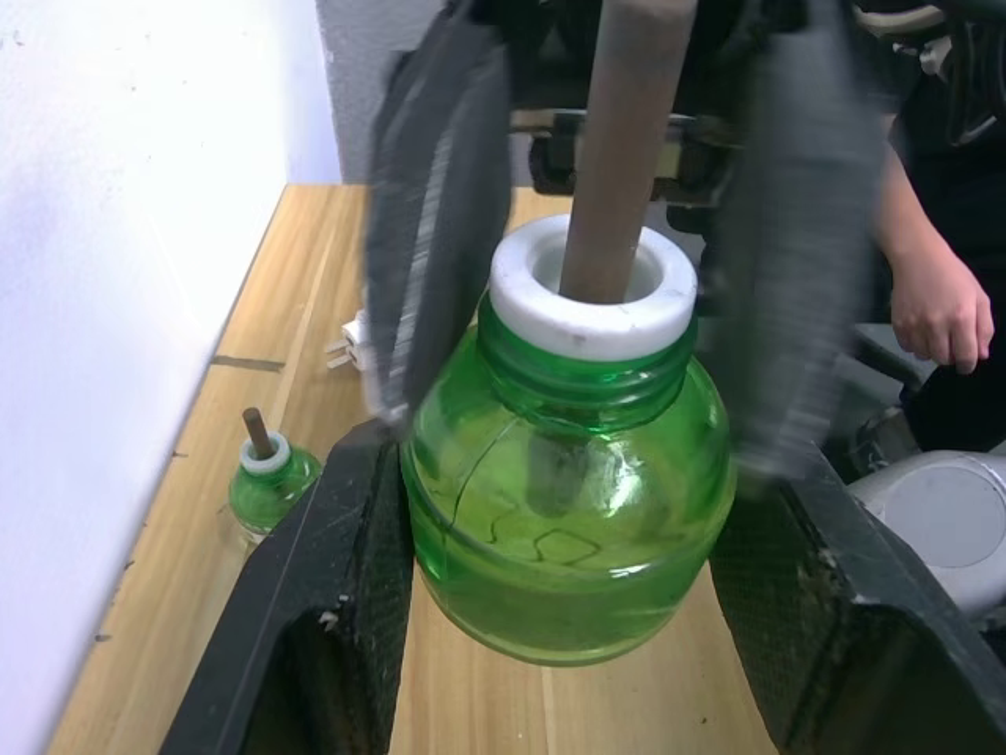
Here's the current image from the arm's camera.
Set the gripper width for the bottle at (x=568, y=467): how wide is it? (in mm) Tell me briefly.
For the bottle at (x=568, y=467), the width is 36 mm.
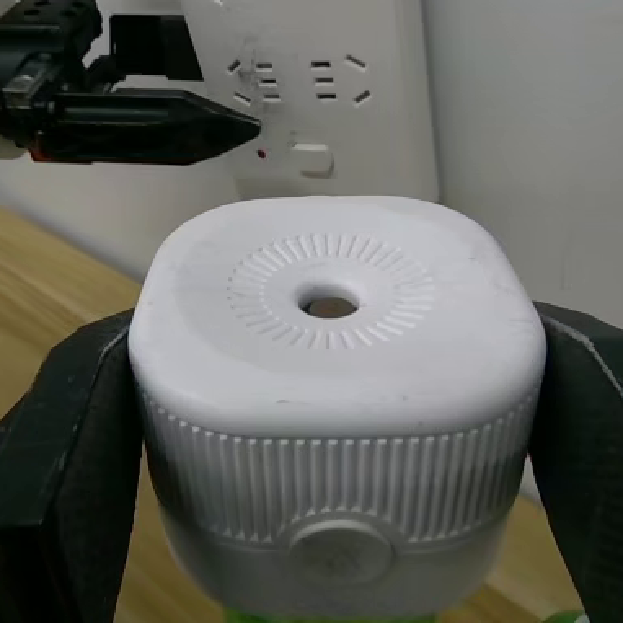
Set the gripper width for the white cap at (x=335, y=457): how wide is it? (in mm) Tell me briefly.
For the white cap at (x=335, y=457), the width is 47 mm.
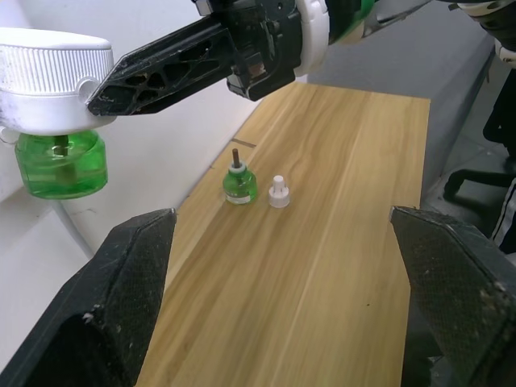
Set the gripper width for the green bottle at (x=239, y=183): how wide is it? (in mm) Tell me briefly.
For the green bottle at (x=239, y=183), the width is 38 mm.
